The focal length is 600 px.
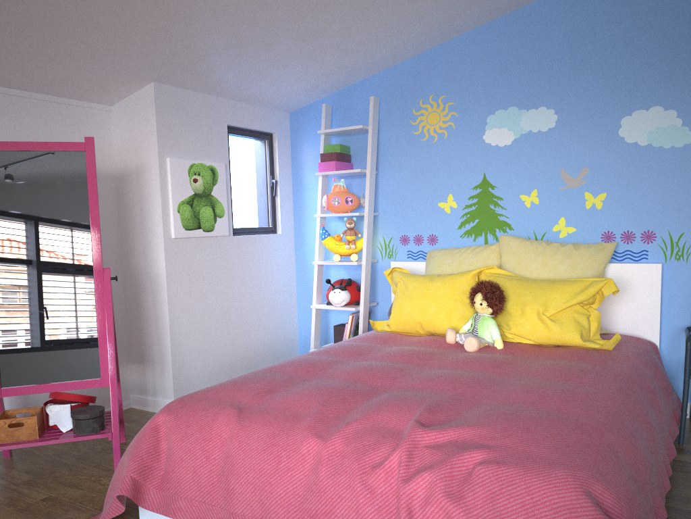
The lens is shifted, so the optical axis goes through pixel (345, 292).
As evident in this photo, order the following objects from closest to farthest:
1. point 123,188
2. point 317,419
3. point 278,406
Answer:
point 317,419
point 278,406
point 123,188

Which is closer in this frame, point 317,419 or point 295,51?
point 317,419

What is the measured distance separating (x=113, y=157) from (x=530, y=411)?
8.95 feet

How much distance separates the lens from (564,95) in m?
3.26

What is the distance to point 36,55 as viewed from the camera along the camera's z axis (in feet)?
8.72

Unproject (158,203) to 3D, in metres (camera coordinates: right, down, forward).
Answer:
(-1.03, -0.49, 3.29)

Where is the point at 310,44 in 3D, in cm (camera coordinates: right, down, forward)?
(-19, -132, 319)

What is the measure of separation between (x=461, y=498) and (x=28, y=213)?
2.23 metres

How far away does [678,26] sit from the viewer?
2952 mm

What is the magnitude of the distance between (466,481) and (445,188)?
8.04ft

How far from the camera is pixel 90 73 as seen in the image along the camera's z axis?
295cm

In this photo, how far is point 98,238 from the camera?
2.72m

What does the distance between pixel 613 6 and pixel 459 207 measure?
1304mm

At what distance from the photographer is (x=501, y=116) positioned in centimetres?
345

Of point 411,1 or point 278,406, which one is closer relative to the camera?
point 278,406

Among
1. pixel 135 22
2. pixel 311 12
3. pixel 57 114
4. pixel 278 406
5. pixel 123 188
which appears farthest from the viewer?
pixel 123 188

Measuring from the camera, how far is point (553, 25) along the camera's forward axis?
10.7 feet

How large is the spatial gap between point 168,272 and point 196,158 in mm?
696

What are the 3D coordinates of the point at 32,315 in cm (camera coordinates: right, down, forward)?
(-139, 10, 266)

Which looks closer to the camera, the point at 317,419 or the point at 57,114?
the point at 317,419

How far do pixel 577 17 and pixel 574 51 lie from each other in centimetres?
18

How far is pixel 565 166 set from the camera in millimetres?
3302

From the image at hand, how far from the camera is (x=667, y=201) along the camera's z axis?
10.1ft
